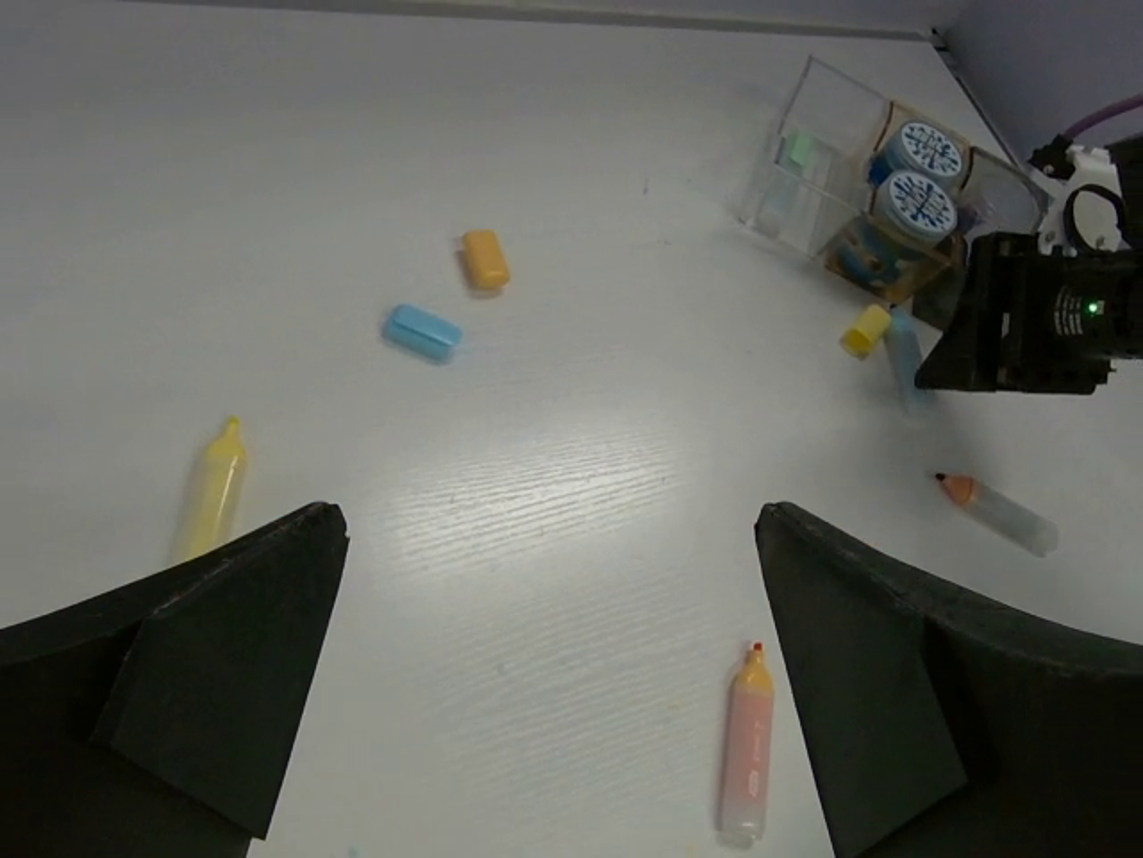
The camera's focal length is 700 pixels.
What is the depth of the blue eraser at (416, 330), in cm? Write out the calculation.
Physical size ≈ 4.6 cm
Edge pixels: (386, 317), (456, 348)
Apparent size = √((456 - 386)² + (348 - 317)²) = 77 px
Depth = focal length · physical size / apparent size = 700 · 4.6 / 77 = 41.8 cm
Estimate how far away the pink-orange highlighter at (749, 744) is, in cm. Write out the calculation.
Physical size ≈ 2.5 cm
Edge pixels: (724, 742), (770, 746)
Apparent size = √((770 - 724)² + (746 - 742)²) = 46 px
Depth = focal length · physical size / apparent size = 700 · 2.5 / 46 = 38.0 cm
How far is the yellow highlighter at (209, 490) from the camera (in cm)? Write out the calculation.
Physical size ≈ 2.8 cm
Edge pixels: (187, 485), (238, 497)
Apparent size = √((238 - 187)² + (497 - 485)²) = 52 px
Depth = focal length · physical size / apparent size = 700 · 2.8 / 52 = 37.7 cm
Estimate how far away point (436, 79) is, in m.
0.534
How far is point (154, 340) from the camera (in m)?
0.384
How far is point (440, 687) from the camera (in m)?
0.354
